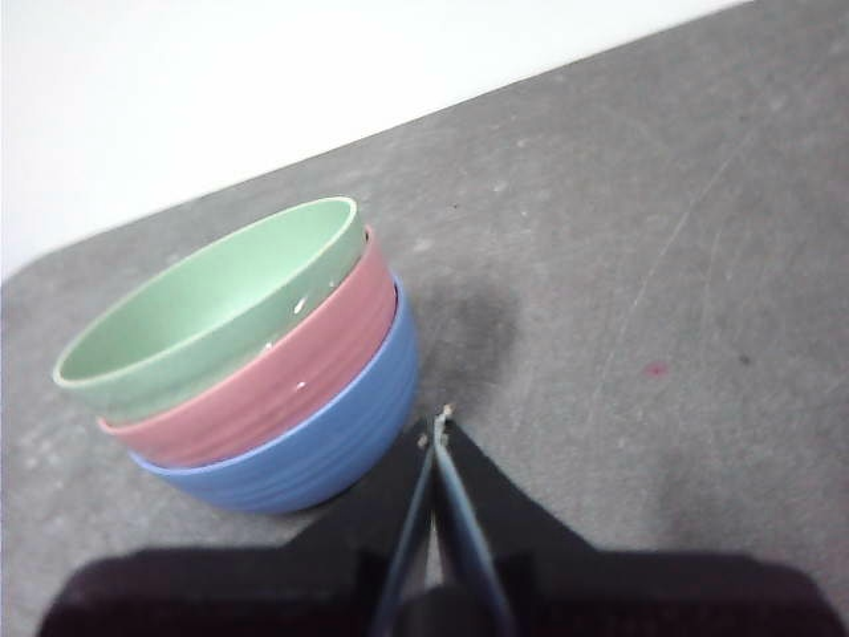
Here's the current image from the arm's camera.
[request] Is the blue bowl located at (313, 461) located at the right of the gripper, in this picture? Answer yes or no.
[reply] no
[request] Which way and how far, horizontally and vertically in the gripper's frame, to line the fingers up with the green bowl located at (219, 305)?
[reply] 12.5cm left, 4.8cm down
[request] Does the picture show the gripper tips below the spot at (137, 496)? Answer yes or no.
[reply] no
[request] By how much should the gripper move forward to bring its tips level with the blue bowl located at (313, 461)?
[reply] 9.7cm
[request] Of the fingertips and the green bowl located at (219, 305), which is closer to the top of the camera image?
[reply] the green bowl located at (219, 305)
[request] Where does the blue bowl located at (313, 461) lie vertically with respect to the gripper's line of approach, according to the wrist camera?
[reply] 7.5cm down
